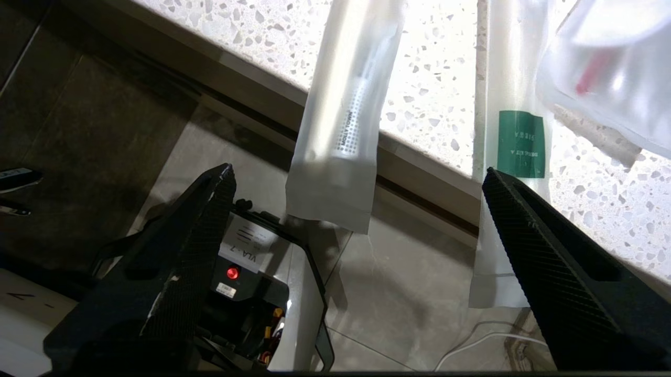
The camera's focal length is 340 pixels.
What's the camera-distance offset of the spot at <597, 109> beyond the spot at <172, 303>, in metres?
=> 0.081 meters.
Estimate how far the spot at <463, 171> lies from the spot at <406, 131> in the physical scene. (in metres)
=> 0.033 meters.
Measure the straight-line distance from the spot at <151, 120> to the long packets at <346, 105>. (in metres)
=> 0.817 meters.
